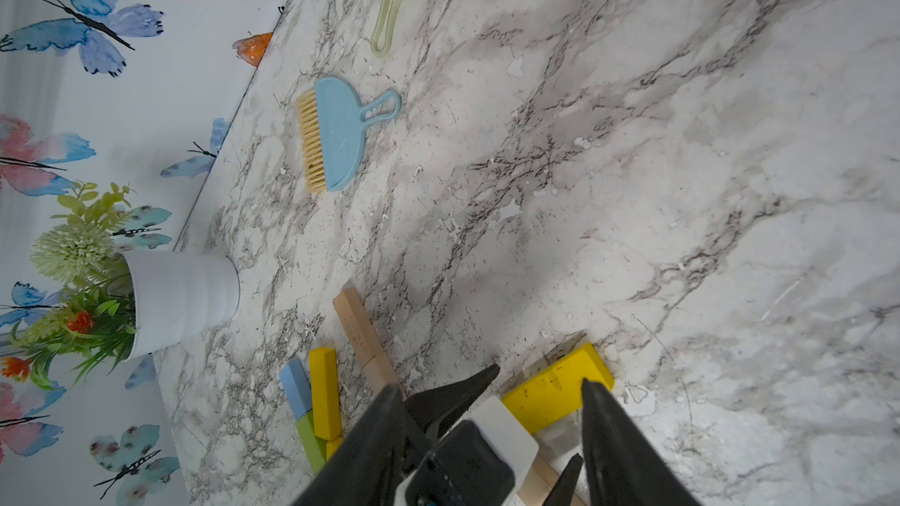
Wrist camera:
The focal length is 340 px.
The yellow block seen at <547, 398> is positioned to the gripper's right.
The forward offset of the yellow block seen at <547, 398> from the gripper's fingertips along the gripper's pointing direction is 10.4 cm.
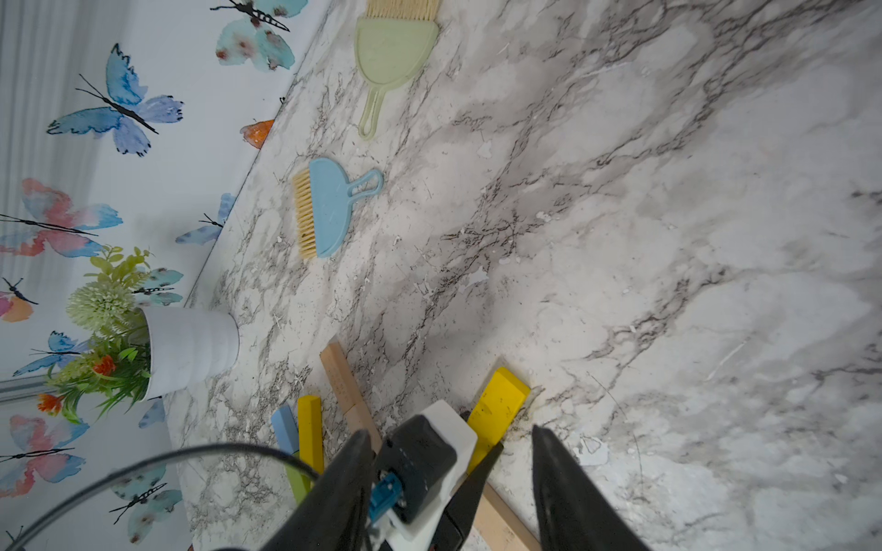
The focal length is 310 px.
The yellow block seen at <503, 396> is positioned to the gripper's right.
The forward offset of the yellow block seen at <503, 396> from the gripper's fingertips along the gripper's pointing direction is 12.0 cm.
